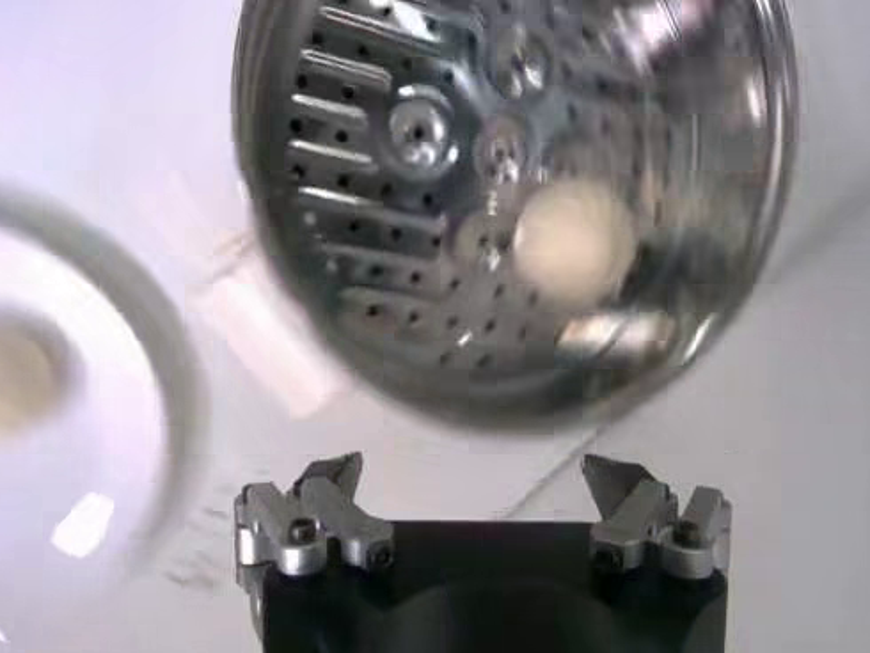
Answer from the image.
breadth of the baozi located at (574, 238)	7.0 centimetres
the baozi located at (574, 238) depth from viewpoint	32.3 centimetres
